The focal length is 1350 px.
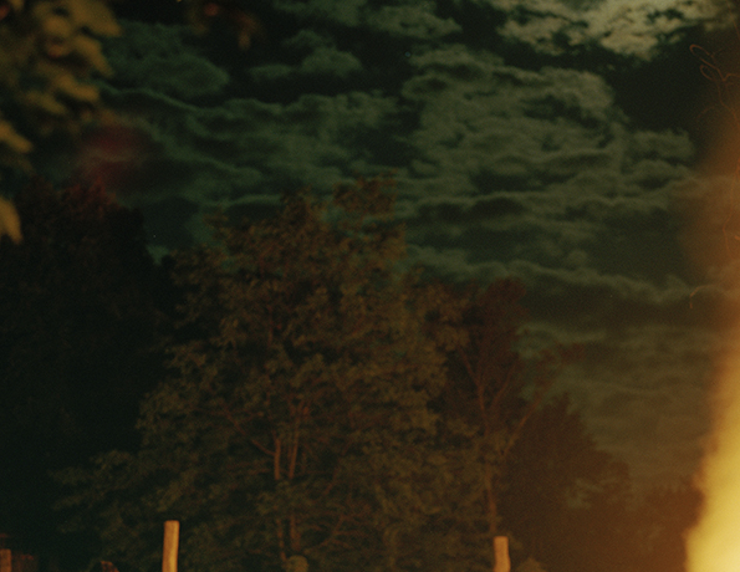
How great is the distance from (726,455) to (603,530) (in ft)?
72.8

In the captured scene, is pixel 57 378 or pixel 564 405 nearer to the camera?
pixel 57 378

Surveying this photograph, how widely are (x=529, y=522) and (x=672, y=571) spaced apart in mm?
5241

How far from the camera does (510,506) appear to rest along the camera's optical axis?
48453 millimetres

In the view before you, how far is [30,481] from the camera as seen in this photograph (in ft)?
129

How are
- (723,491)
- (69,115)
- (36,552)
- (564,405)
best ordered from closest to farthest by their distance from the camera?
(69,115) → (723,491) → (36,552) → (564,405)

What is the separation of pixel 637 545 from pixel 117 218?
26036 mm

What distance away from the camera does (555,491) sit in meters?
49.2

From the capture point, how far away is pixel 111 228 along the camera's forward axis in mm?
47113

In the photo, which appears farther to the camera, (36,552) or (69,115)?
(36,552)

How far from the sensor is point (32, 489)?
127 feet

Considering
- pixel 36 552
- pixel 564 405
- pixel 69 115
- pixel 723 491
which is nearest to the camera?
pixel 69 115

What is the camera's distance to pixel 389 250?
2796cm

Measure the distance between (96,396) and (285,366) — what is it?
1448 centimetres

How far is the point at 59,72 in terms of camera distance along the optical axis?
3.48 metres

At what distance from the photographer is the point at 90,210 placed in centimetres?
4680

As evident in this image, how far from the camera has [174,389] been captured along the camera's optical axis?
88.9 feet

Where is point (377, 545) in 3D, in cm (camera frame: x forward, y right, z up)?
(2718, 15, -522)

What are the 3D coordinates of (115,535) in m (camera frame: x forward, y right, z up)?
(27.37, -5.17, -5.06)

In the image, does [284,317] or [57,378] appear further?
[57,378]

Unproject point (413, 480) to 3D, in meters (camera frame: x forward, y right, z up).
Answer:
(27.53, 0.88, -3.97)

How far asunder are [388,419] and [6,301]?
19.7 metres

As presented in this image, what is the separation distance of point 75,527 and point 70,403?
38.6 feet
